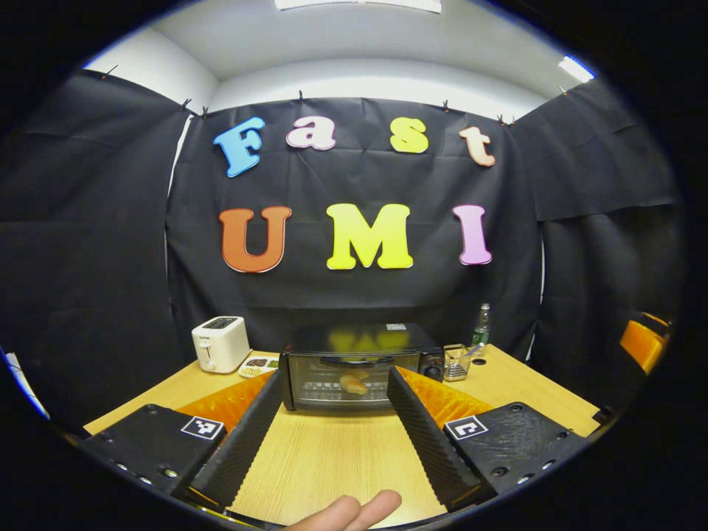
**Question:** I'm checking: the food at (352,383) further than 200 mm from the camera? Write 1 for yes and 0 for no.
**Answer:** 1

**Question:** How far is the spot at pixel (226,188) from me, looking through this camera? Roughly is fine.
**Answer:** 827 mm

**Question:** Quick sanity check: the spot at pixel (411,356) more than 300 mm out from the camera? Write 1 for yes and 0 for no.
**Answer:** 1

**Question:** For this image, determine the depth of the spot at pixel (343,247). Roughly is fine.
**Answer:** 858 mm

